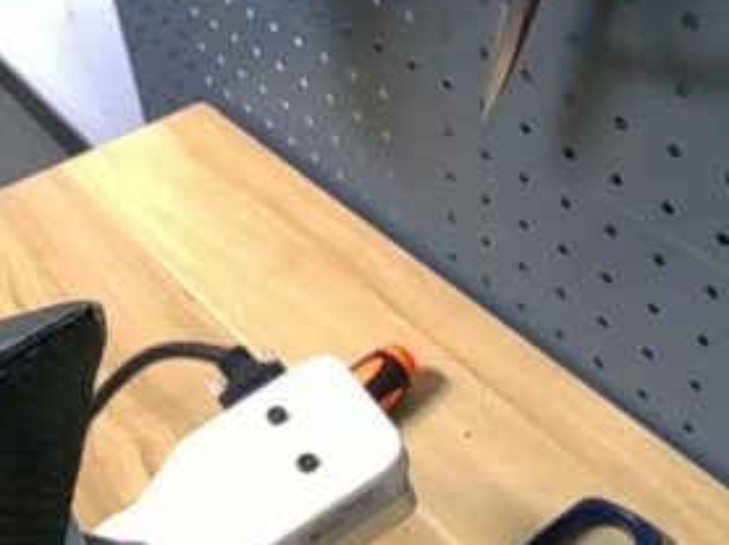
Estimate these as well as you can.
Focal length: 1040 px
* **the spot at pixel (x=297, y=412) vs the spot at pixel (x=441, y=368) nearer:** spot at pixel (x=297, y=412)
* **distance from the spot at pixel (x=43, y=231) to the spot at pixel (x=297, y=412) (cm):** 36.1
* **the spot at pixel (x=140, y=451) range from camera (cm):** 45.0
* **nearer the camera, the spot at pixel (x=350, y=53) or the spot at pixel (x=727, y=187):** spot at pixel (x=727, y=187)
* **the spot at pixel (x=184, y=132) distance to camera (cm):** 66.7
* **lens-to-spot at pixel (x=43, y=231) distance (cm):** 59.7
